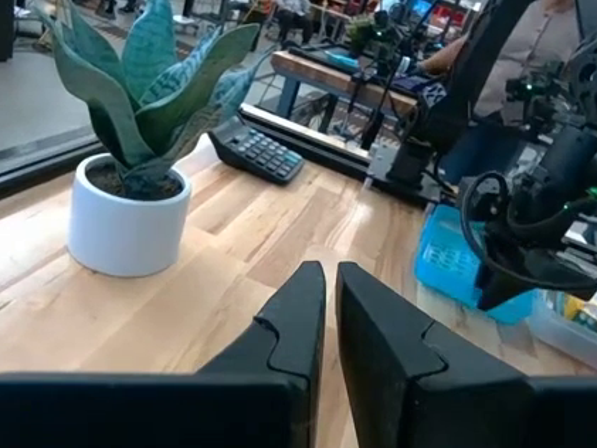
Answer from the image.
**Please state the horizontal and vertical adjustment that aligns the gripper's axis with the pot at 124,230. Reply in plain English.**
Move the gripper 150 millimetres to the left and 91 millimetres down.

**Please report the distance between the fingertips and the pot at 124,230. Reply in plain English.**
303 millimetres from the fingertips.

